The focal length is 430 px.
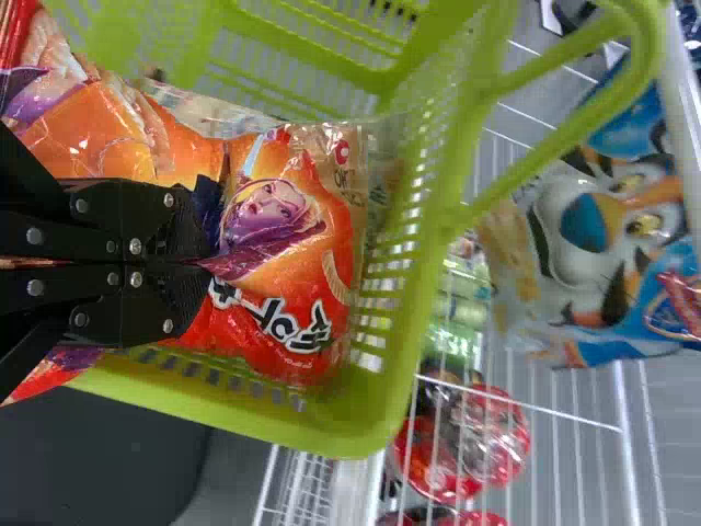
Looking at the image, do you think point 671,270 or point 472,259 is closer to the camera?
point 671,270

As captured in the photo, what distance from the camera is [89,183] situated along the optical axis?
11.4cm

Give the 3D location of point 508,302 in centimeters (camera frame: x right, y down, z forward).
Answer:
(14.8, 4.1, 41.7)

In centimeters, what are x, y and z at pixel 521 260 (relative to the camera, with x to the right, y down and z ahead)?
(15.5, 0.0, 40.2)

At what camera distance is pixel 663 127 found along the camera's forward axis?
1.085 ft

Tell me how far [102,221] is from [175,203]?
0.122 feet

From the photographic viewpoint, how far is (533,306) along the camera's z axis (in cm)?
38.4

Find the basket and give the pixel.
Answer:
(383, 407)

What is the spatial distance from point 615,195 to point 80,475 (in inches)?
25.53

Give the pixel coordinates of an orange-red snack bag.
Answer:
[290,263]

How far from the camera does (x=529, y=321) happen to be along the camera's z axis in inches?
15.37

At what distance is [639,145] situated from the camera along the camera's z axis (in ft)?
1.12

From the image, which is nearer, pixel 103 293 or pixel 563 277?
pixel 103 293

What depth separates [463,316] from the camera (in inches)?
26.97

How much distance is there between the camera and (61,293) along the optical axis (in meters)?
0.10

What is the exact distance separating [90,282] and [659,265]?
348mm

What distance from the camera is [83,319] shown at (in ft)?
0.36

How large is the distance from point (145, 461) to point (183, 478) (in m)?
0.05

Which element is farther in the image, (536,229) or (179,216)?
(536,229)
